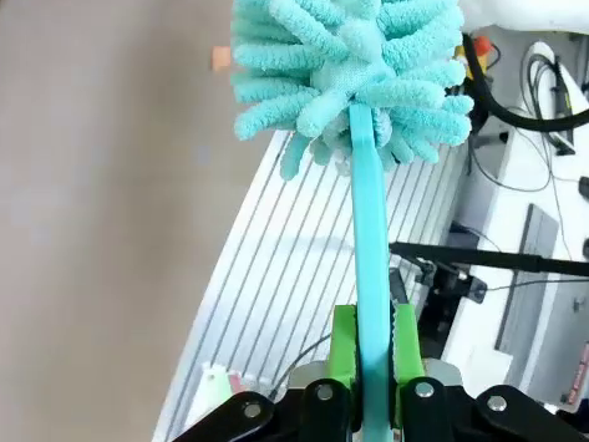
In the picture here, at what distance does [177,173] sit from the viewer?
519 mm

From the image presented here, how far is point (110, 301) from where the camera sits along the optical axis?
484 millimetres

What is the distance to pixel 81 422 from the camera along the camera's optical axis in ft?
1.527

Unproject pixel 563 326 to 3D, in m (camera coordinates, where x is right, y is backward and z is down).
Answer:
(0.630, -0.914, 0.255)

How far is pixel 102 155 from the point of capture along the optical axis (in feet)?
1.557

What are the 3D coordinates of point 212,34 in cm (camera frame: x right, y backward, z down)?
(-10.6, -52.9, -23.3)

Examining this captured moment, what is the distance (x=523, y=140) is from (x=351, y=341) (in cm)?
96.4

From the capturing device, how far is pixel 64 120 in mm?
449

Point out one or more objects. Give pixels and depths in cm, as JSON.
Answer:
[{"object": "duster handle", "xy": [364, 217], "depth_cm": 12.2}]

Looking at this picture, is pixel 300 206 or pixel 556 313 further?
pixel 556 313

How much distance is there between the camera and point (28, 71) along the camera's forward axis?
0.423 meters

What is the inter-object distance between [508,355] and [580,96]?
2.575 feet

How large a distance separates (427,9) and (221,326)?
0.647 meters

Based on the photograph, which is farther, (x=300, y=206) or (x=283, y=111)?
(x=300, y=206)

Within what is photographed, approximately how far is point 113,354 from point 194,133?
0.278 m

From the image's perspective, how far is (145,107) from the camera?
1.624ft

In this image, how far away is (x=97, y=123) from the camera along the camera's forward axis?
0.469 metres

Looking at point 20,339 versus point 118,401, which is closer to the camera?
point 20,339
